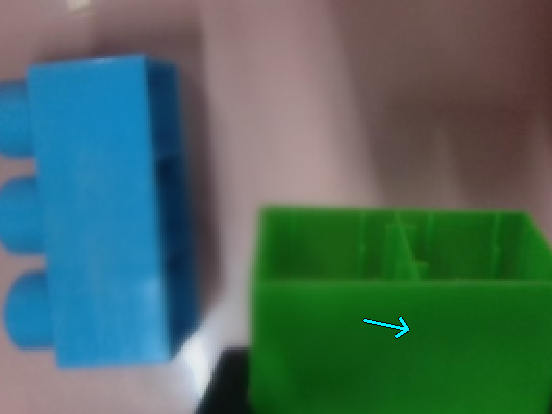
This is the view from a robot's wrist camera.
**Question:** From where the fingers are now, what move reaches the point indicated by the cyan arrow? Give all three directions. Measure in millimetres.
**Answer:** 0 to the right, 24 up, 31 back

